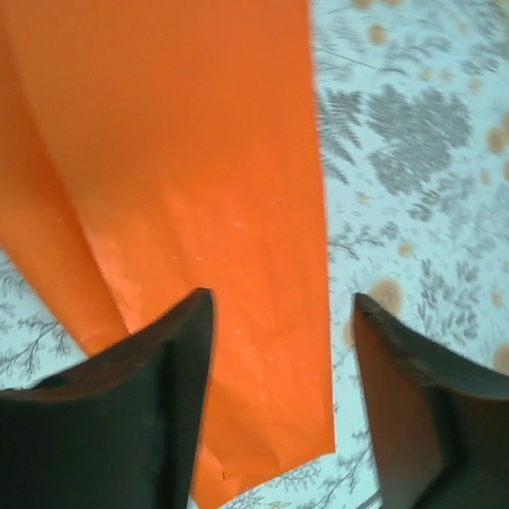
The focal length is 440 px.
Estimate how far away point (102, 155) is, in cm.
22.6
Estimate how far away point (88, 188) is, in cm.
22.1
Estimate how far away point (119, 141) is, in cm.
23.4
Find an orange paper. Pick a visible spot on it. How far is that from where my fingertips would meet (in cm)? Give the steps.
Where the fingertips would meet: at (282, 300), depth ≈ 14.9 cm
Orange paper: at (122, 127), depth ≈ 23.5 cm
Ahead = object depth - fingertip depth = 23.5 - 14.9 = 8.6 cm
Right of the fingertips ≈ -8.4 cm
Down from the fingertips ≈ -8.1 cm
Distance = sqrt(ahead^2 + right^2 + down^2) = sqrt(8.6^2 + (-8.4)^2 + (-8.1)^2) = 14.5 cm
